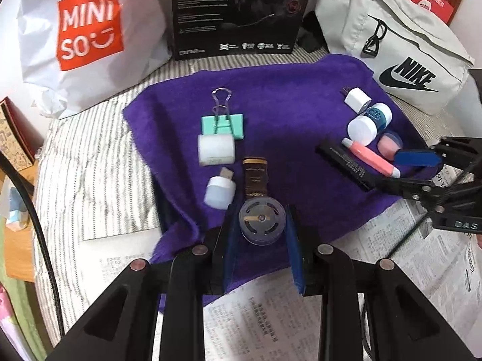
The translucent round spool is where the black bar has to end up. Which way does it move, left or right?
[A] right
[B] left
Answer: B
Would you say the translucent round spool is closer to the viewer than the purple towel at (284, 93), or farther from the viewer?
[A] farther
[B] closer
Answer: B
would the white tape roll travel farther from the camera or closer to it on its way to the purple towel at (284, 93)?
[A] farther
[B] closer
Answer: A
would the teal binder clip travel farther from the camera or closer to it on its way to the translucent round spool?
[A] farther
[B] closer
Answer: B
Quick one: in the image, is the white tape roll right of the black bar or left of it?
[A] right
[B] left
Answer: B
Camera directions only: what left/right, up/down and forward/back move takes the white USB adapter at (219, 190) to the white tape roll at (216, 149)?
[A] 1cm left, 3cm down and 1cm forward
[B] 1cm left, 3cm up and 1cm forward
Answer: B
